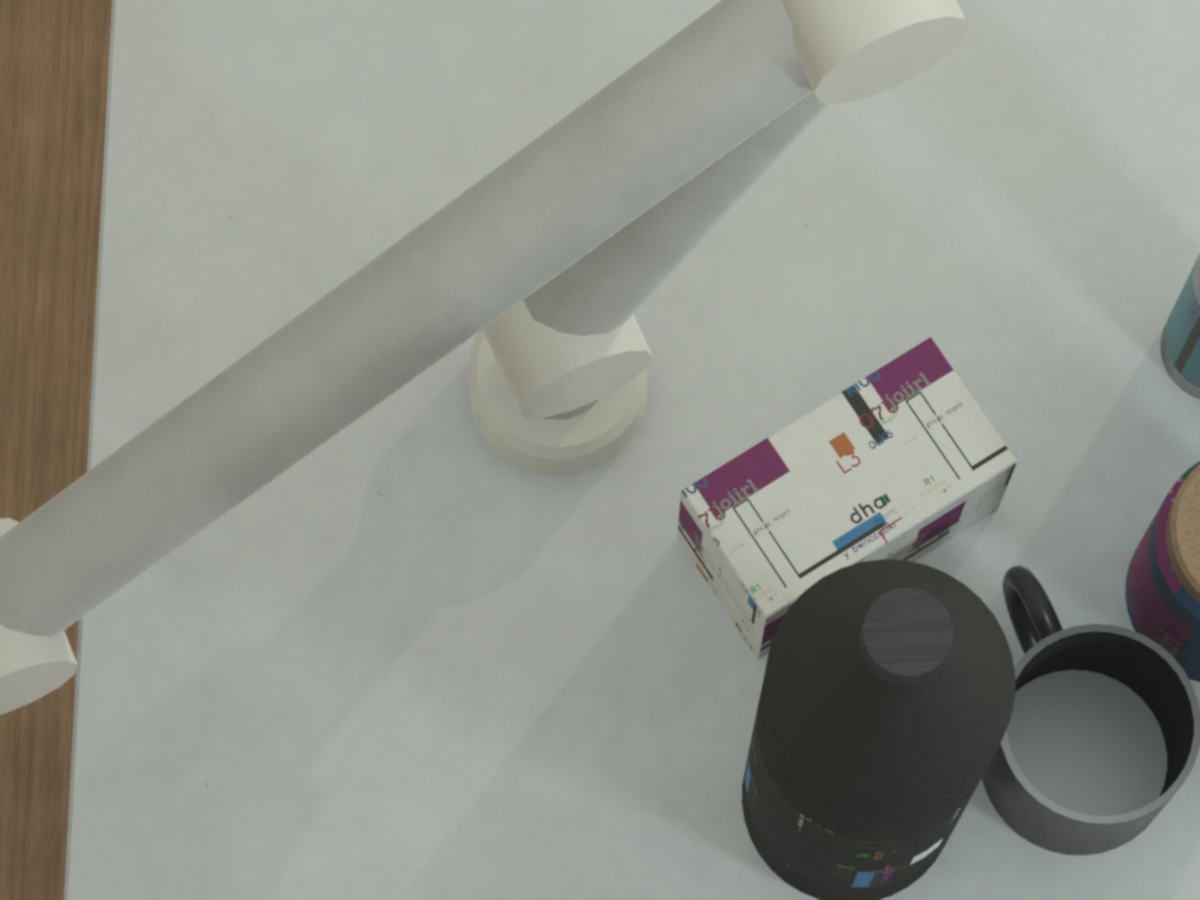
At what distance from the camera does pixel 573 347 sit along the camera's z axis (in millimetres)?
1452

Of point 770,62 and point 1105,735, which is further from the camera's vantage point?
point 1105,735

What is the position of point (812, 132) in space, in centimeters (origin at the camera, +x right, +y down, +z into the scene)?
(9.2, -13.7, 162.1)

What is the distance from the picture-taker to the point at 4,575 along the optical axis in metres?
1.431

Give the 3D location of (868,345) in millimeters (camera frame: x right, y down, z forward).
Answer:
(114, -44, 1595)

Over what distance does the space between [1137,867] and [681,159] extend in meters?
0.411

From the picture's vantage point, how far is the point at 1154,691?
152.5 cm

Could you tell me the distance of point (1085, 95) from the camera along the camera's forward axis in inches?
63.98

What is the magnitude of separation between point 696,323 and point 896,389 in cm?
12.2

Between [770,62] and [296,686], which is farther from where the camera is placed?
[296,686]

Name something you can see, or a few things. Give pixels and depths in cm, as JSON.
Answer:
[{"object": "mug", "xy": [1088, 730], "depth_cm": 154.7}, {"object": "bottle", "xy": [873, 727], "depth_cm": 127.9}]

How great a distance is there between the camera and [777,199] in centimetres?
161.2

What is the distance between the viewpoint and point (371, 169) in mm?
1616

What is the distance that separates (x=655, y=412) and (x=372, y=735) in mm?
182

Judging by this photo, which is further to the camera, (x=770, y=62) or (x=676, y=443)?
(x=676, y=443)

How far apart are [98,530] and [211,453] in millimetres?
59

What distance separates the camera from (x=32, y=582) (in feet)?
4.677

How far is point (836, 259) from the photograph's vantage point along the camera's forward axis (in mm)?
1605
